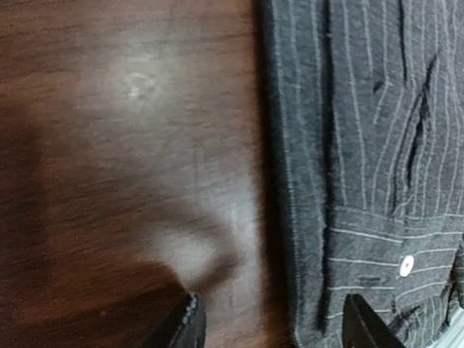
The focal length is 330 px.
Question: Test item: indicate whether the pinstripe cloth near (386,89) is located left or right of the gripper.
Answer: Right.

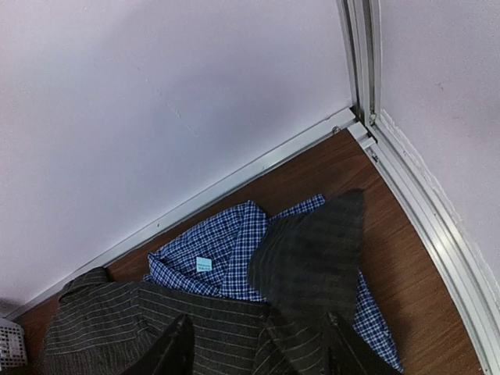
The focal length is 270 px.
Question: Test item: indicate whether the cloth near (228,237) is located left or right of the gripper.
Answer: Left.

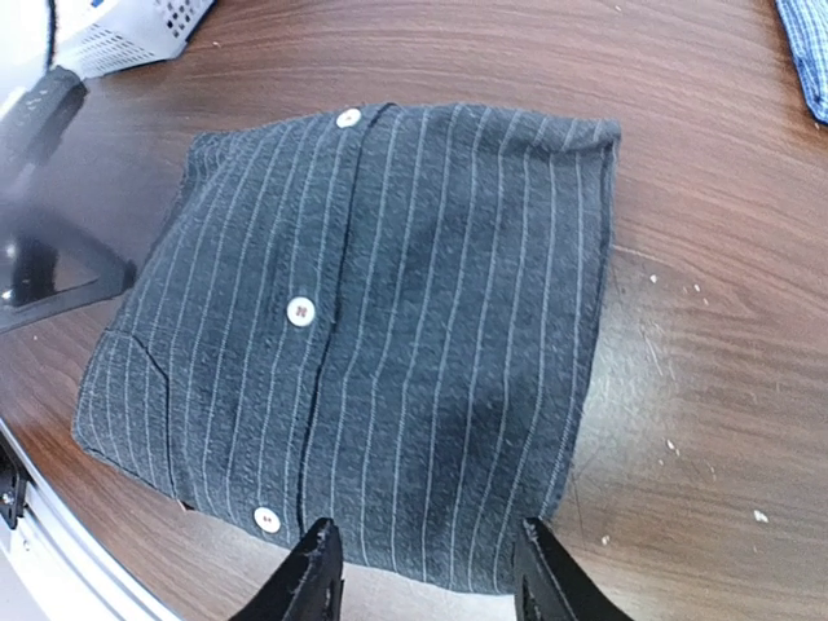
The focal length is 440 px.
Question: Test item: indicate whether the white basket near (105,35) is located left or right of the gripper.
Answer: Left.

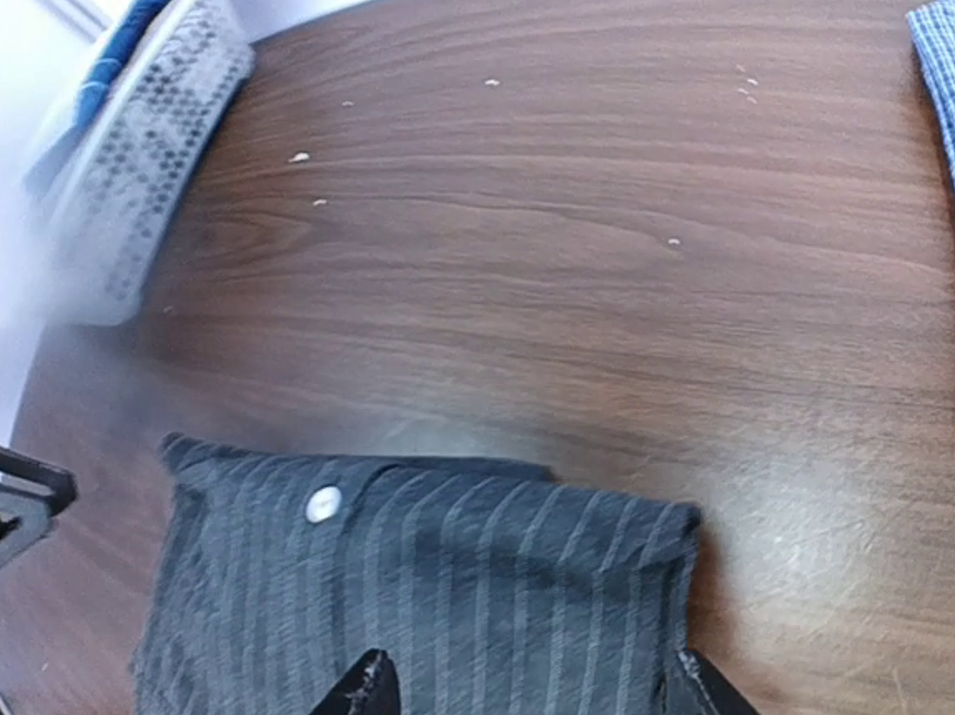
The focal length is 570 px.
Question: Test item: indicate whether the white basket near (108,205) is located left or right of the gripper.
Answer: Left.

